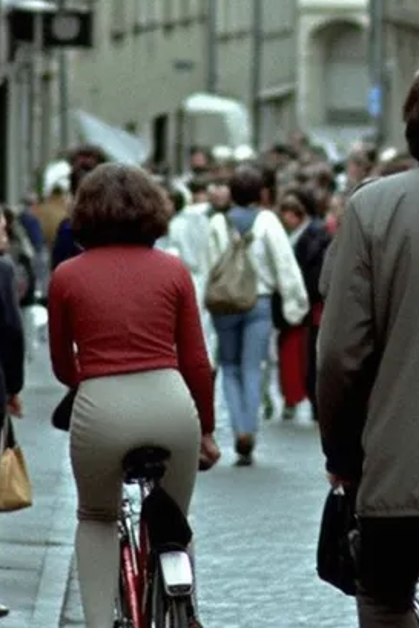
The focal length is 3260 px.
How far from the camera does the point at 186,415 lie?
8.99m

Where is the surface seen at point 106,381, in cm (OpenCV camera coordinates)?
(-28, 19, 898)

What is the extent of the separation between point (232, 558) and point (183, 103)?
45.0 m

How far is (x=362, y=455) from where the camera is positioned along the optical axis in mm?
7044

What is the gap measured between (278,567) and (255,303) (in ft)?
17.4

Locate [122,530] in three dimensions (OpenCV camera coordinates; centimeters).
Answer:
(-25, 62, 941)

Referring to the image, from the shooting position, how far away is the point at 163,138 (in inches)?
2269

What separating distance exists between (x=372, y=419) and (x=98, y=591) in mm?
2559

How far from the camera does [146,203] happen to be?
920 cm

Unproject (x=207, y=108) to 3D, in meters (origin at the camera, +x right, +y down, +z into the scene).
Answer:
(-0.03, -3.61, 57.12)

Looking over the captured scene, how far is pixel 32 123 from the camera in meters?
38.6

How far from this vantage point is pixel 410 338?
6801mm

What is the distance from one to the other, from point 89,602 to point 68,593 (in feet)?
10.8

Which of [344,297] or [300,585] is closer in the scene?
[344,297]

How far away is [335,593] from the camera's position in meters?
12.7

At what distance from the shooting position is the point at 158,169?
133ft

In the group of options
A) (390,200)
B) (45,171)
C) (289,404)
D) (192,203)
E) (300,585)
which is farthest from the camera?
(45,171)

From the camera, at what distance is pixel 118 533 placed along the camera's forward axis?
934cm

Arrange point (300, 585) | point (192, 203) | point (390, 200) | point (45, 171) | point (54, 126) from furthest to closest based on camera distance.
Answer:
1. point (54, 126)
2. point (45, 171)
3. point (192, 203)
4. point (300, 585)
5. point (390, 200)

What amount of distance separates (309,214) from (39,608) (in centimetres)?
1018

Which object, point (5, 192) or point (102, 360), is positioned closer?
point (102, 360)

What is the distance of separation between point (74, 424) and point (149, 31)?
4521 cm

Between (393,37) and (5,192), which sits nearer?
(5,192)
